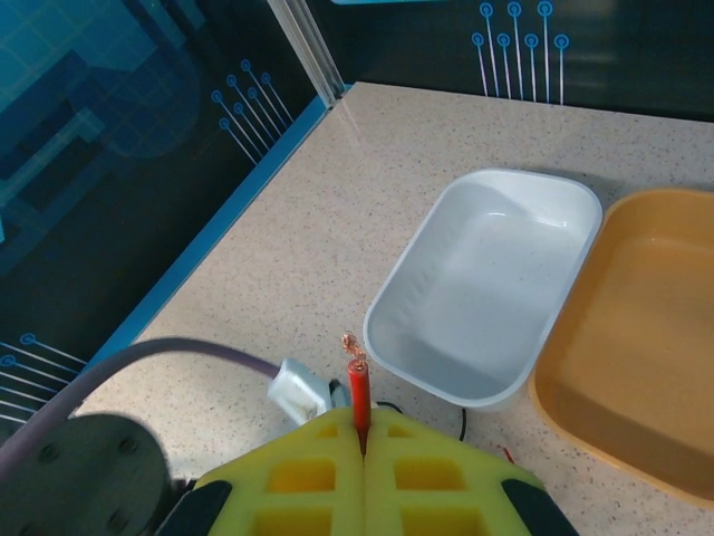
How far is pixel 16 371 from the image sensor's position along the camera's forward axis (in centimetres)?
60.4

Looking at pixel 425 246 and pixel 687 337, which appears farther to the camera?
pixel 425 246

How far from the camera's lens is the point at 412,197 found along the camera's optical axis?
1.910 ft

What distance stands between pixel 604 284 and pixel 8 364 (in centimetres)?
74.7

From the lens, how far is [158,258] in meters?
0.705

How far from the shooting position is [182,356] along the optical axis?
587mm

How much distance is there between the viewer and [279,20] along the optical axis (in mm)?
712

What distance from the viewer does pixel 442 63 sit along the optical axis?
63.8 centimetres

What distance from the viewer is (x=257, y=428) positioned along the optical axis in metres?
0.486

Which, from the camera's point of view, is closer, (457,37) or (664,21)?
(664,21)

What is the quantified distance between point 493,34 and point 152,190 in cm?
52.8

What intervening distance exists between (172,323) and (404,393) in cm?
37.1

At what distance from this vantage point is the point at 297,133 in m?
0.791

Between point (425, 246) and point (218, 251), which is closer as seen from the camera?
point (425, 246)

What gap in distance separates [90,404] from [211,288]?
229 mm

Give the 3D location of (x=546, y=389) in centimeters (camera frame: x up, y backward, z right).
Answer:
(-9.8, -36.7, 15.8)

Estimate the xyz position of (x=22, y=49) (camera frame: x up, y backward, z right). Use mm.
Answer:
(256, -498, -386)
